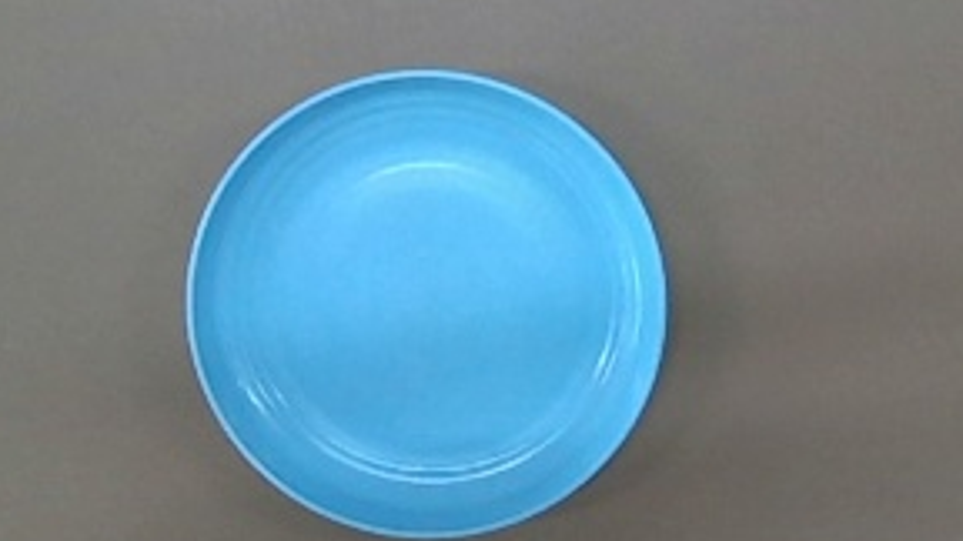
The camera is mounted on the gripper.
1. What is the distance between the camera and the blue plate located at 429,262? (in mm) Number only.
552
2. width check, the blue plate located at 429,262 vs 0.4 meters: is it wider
no
